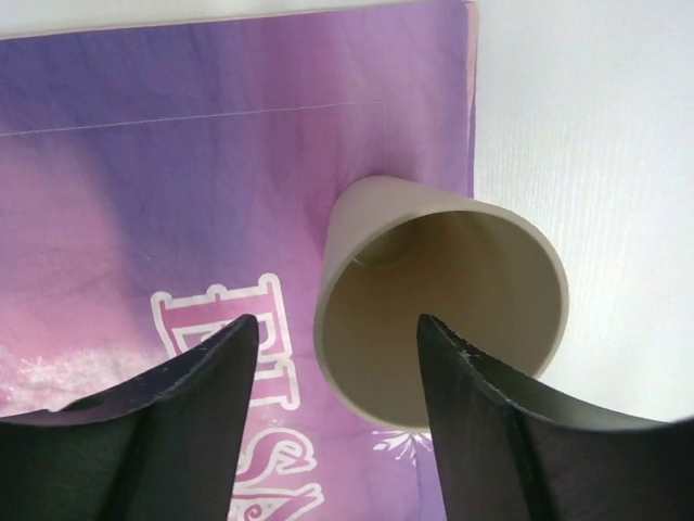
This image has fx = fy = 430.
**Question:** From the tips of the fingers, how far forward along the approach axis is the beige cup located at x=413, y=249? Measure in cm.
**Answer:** 9

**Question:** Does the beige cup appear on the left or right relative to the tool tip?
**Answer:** right

